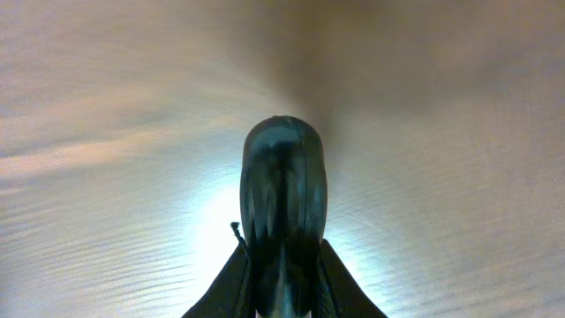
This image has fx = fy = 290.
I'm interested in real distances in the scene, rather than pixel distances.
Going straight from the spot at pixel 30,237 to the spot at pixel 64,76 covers 0.11 meters.
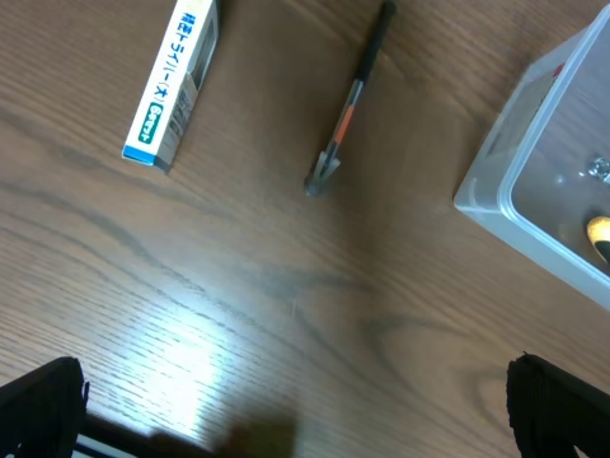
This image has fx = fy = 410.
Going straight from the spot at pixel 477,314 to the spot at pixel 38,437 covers 0.38 meters.
